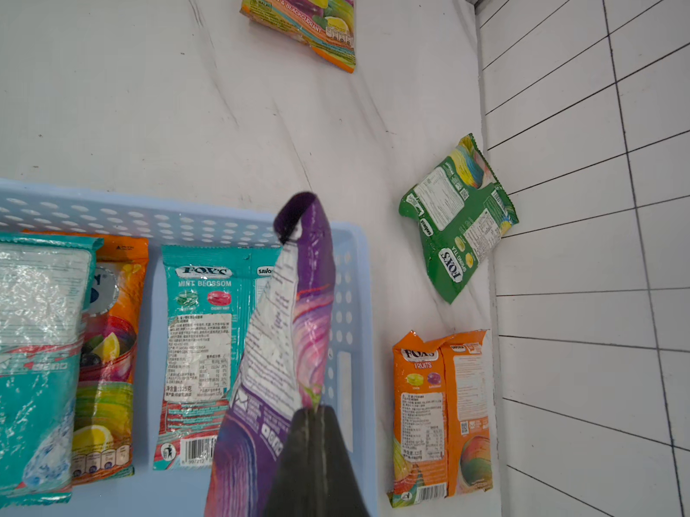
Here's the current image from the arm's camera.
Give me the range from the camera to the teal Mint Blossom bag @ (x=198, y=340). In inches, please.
Roughly 8 in
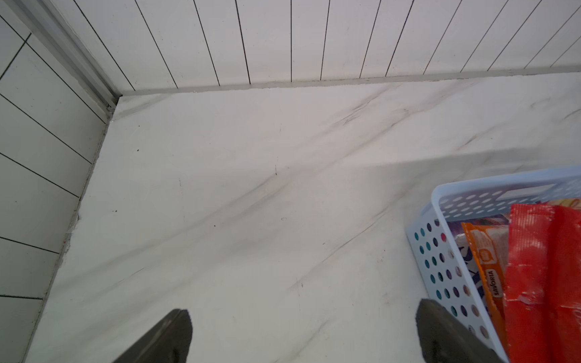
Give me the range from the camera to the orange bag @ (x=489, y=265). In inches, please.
Roughly 8 in
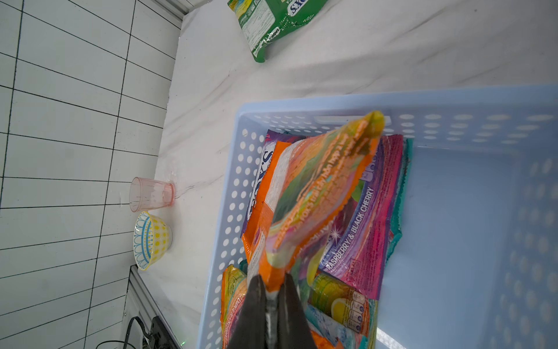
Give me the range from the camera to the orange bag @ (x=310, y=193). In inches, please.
Roughly 3 in
